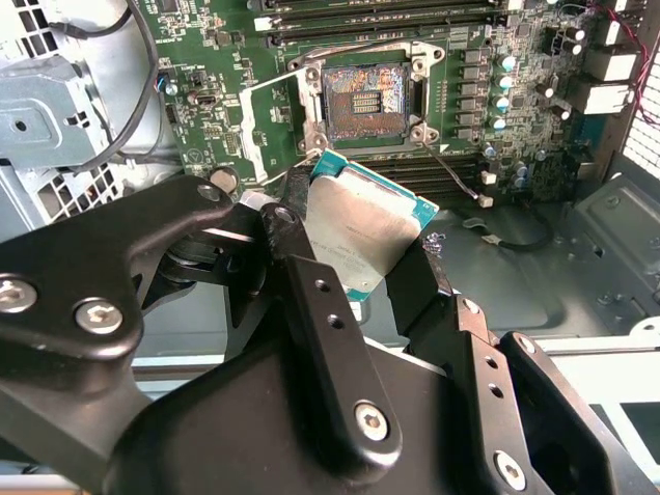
the spot at pixel [520, 312] observed depth ... 9.6 inches
the spot at pixel [191, 334] distance from viewpoint ... 9.4 inches
estimated depth of the spot at pixel [434, 377] ... 3.5 inches
the spot at pixel [227, 97] distance from viewpoint ... 11.3 inches
depth reading for the spot at pixel [327, 347] ... 2.9 inches
depth of the spot at pixel [287, 259] ... 3.7 inches
